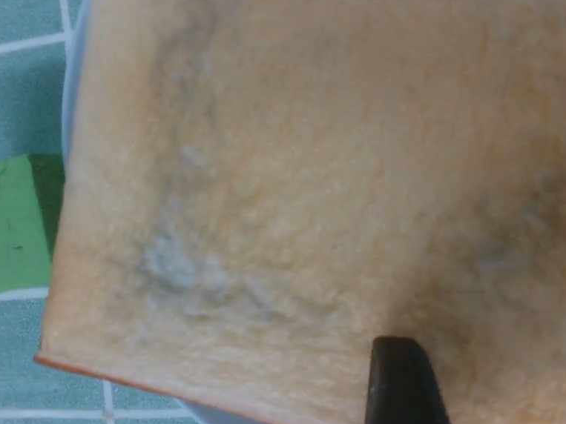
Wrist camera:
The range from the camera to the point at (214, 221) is 0.115 metres.
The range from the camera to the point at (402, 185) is 0.107 metres.
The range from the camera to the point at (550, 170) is 0.101 metres.
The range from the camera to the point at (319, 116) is 0.110 metres.
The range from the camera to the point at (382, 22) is 0.106 metres.
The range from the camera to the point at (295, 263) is 0.112 metres.
